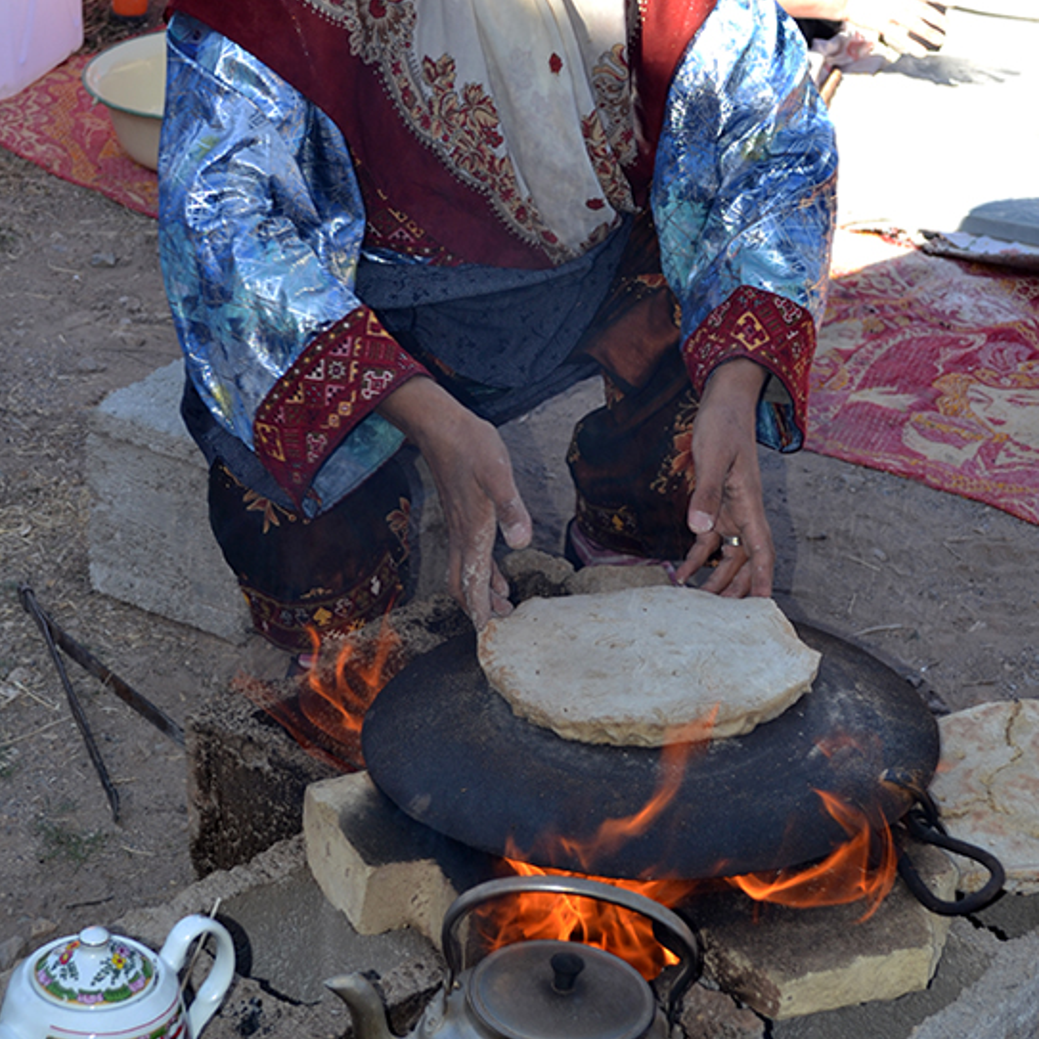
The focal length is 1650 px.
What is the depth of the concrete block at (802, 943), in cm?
172.7
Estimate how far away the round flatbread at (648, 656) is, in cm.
185.7
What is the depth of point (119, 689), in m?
2.665
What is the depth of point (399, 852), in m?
1.846
